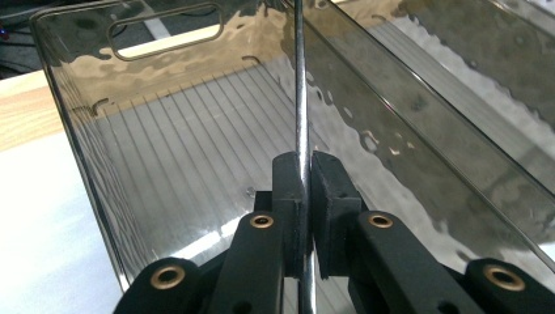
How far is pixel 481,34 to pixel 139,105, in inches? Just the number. 13.3
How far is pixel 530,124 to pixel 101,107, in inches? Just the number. 15.5
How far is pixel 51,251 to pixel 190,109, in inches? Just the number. 5.2
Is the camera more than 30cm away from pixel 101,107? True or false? false
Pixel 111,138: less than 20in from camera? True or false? true
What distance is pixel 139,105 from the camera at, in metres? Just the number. 0.227
